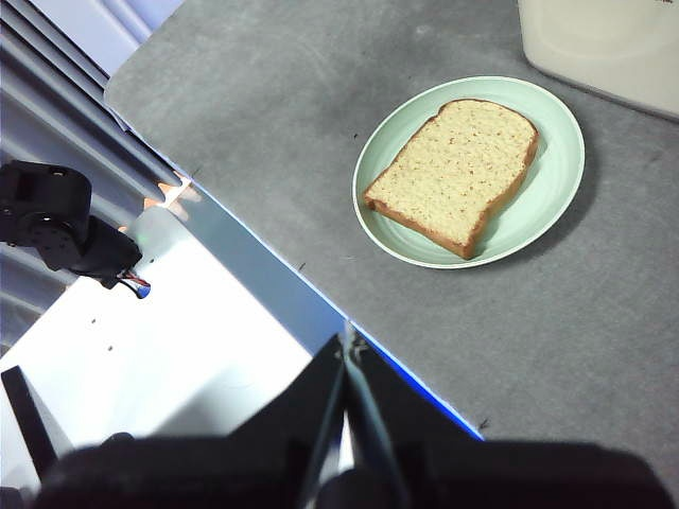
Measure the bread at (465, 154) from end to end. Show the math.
Physical size ≈ 14.0 cm
Edge pixels: (414, 231), (499, 105)
Size in pixels = √((499 − 414)² + (231 − 105)²) = 152 px
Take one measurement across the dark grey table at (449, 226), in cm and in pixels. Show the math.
Physical size ≈ 28.9 cm
Edge pixels: (362, 326), (571, 88)
Size in pixels = √((571 − 362)² + (326 − 88)²) = 317 px
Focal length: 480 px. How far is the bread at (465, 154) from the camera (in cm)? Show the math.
Distance = focal length × physical size / size in pixels = 480 × 14.0 / 152 = 44.2 cm
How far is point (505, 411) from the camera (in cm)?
34.4
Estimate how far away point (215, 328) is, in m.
0.476
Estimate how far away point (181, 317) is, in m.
0.494
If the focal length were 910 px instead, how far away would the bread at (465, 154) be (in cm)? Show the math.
Distance = focal length × physical size / size in pixels = 910 × 14.0 / 152 = 83.8 cm
